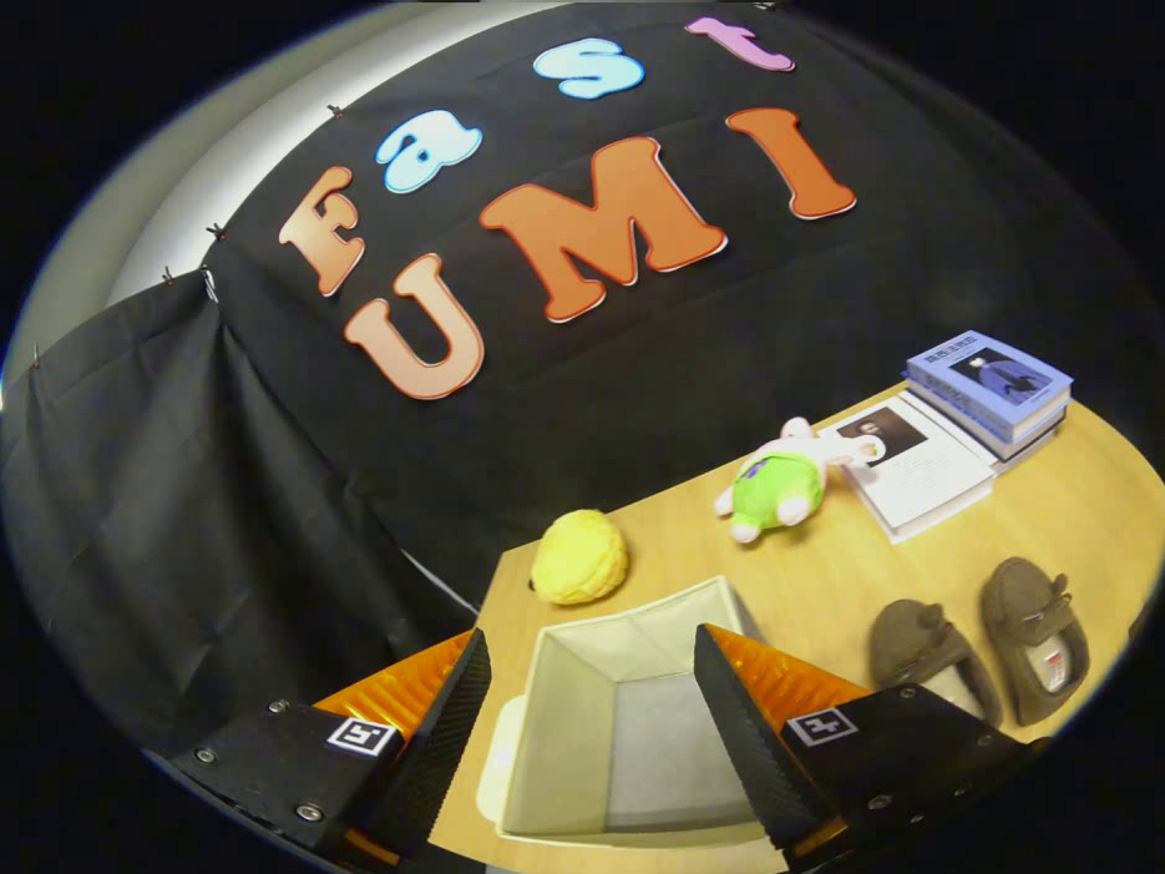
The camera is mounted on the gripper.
(1) What camera-frame translation would place the yellow ball at (580, 565) exactly where the white booklet at (928, 478) is (left/right, up/down, forward/back)? Give it in centimeters. Use signs: + is right and down and forward.
Solution: (+43.6, -14.9, -20.2)
(2) In image coordinates, is the small square black-and-white marker at (817, 725) located right or left of the yellow ball at (580, 565)?
Solution: right
(3) Is the yellow ball at (580, 565) narrow enough for the jaws at an opening of 30 cm? Return a boolean.
Solution: True
(4) The yellow ball at (580, 565) is the target. Which way does the brown fuzzy shoe at (906, 621) have to move in the image to reach it, right or left?
Solution: left
